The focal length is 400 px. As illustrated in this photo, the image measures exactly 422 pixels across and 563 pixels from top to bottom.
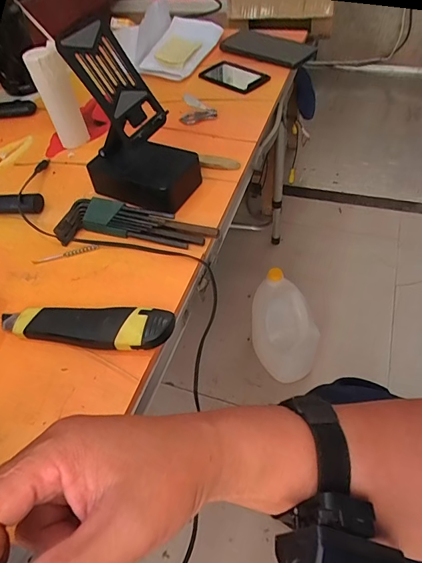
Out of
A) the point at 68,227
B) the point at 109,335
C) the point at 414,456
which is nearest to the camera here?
the point at 414,456

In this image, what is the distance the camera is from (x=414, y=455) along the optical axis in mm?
235

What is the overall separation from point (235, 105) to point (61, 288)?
0.36 metres

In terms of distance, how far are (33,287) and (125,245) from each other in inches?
4.03

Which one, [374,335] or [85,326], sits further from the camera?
[374,335]

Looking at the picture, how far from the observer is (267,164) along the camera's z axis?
3.398 feet

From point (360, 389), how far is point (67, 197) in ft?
1.30

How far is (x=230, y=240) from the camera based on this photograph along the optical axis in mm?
1193

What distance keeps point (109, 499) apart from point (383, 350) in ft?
2.78

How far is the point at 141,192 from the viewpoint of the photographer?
45.0 centimetres

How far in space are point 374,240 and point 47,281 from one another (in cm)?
91.8

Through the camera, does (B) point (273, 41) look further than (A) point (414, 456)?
Yes

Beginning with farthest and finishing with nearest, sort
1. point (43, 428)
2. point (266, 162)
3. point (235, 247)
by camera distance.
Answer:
point (235, 247)
point (266, 162)
point (43, 428)

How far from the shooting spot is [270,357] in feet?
2.69

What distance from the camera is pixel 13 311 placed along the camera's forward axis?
387 millimetres

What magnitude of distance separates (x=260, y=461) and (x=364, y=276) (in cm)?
89.5

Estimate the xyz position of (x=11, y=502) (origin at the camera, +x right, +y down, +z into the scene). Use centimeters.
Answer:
(-8.8, 9.8, 17.6)

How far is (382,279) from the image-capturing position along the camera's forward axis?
1009 millimetres

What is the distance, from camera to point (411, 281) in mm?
991

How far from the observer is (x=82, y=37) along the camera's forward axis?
37.3 centimetres

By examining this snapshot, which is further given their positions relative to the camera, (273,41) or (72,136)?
(273,41)

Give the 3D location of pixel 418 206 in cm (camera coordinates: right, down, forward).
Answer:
(59.9, -21.5, 114.9)

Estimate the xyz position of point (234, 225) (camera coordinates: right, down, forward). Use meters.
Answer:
(0.069, -0.162, 1.154)
